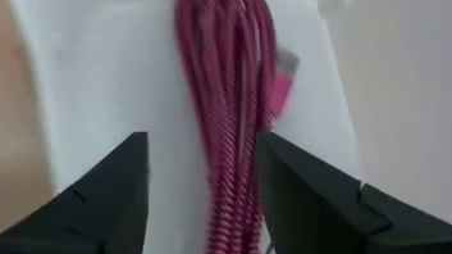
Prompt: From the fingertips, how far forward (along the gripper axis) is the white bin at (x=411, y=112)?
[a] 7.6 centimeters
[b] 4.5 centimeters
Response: [b]

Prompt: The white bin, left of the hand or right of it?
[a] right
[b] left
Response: [a]

